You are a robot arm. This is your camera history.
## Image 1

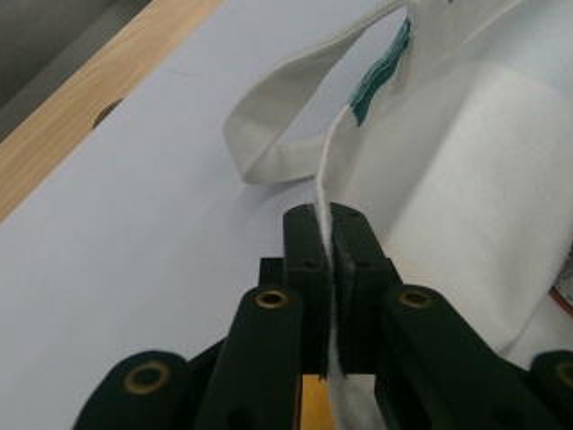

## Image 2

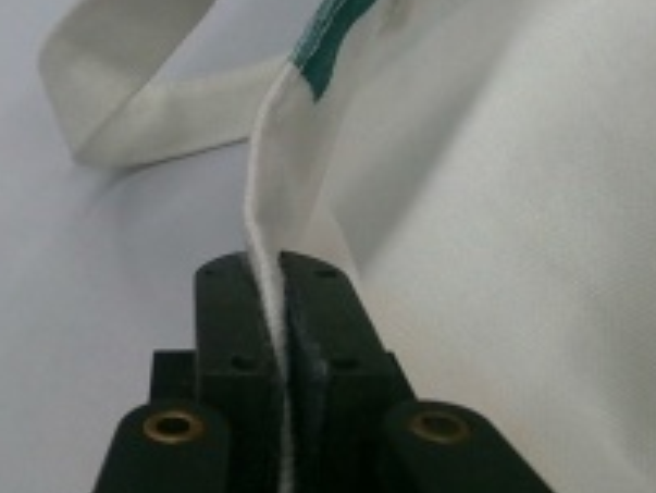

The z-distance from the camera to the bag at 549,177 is 0.14m.
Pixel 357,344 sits 0.08m from the camera.
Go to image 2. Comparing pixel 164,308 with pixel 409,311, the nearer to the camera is pixel 409,311.
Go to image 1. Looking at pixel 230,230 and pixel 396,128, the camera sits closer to pixel 396,128.
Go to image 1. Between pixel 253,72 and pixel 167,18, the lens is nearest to pixel 253,72.
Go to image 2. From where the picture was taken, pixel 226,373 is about 0.08m away.
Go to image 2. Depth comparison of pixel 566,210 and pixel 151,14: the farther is pixel 151,14.
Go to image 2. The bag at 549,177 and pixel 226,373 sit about 0.09m from each other.
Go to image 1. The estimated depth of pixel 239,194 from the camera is 0.23m.
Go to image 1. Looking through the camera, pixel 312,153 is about 0.22m away.
